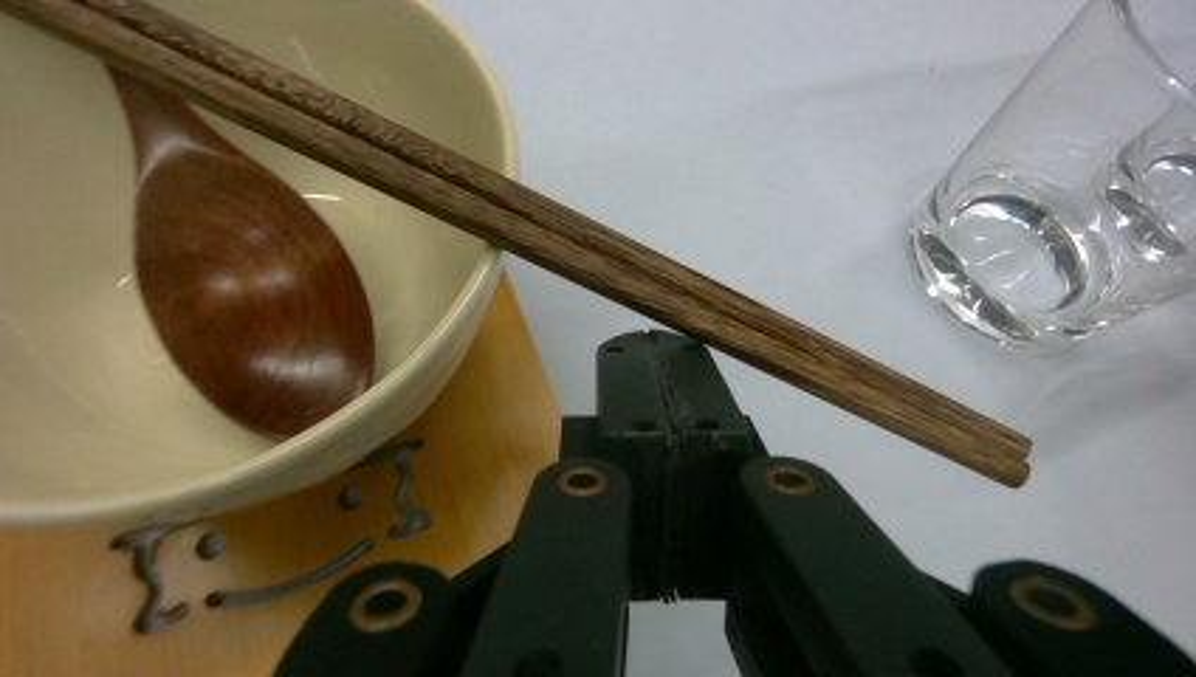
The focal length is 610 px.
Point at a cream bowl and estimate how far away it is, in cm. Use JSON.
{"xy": [60, 280], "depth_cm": 13.8}
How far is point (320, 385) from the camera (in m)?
0.13
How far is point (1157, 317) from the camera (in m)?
0.20
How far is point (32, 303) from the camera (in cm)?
13.2
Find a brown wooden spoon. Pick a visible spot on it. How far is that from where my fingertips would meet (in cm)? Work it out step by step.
Where the fingertips would meet: at (648, 380), depth ~ 11.4 cm
Brown wooden spoon: at (249, 297), depth ~ 12.9 cm
Forward = object depth - fingertip depth = 12.9 - 11.4 = 1.5 cm
Right of the fingertips ~ -8.3 cm
Down from the fingertips ~ -1.6 cm
Straight-line distance = sqrt(forward**2 + right**2 + down**2) = sqrt(1.5**2 + (-8.3)**2 + (-1.6)**2) = 8.6 cm
